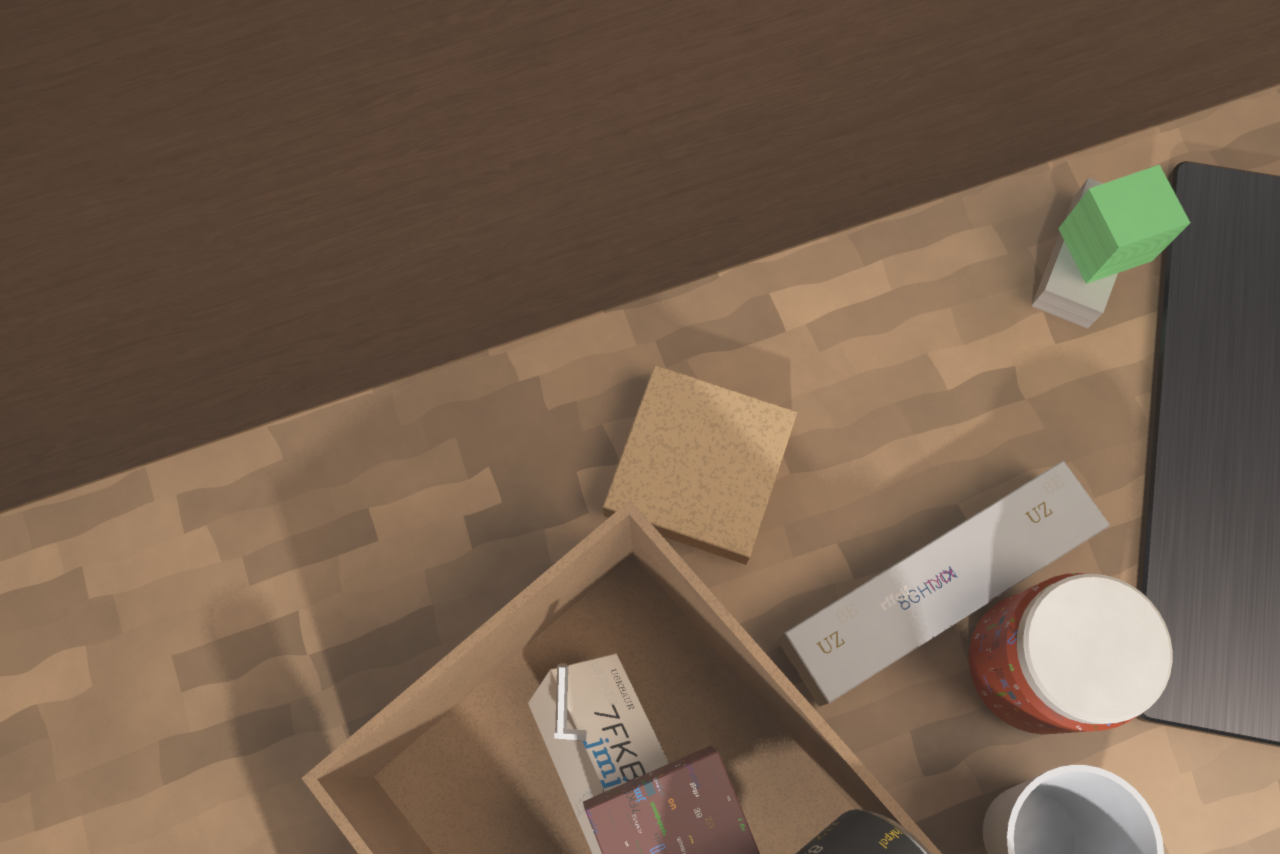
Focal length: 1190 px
(1) Depth estimate for the hex key at 562,708, please. Report lengths in mm. A rough figure will do.
Solution: 599 mm.
(2) Which is nearest the camera out of the point at 767,50 and the point at 654,802?
Solution: The point at 654,802.
(3) Give me the range from the camera to the box at 941,583. Report lengths in mm. A rough figure will do.
Solution: 651 mm.
(4) Judging from the image, how far is the hex key at 562,708 from the jar at 1071,655? Report lengths in mm. A rough figure will do.
Solution: 252 mm.
(5) What's the depth to the jar at 1071,655? Report lengths in mm. A rough figure will do.
Solution: 581 mm.
